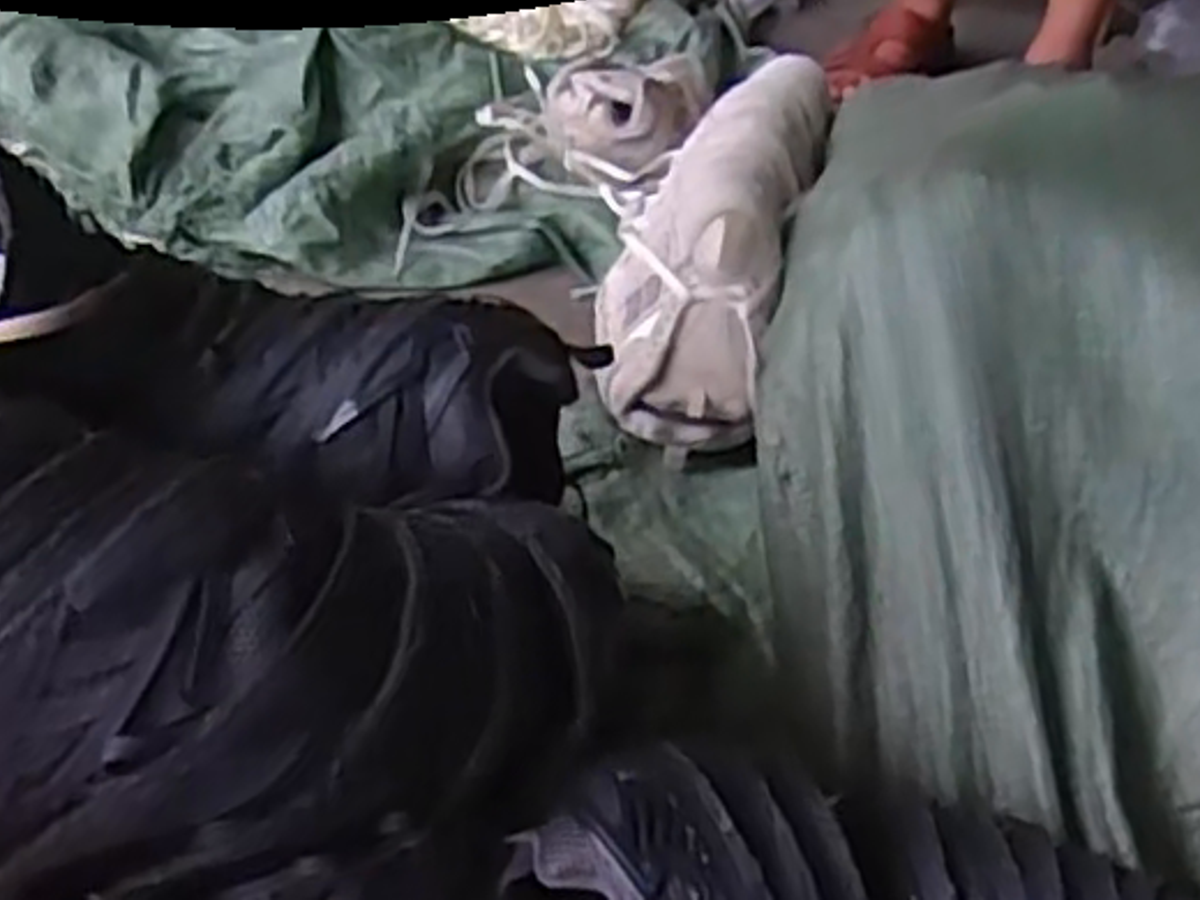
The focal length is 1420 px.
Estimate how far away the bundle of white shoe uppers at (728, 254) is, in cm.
114.5
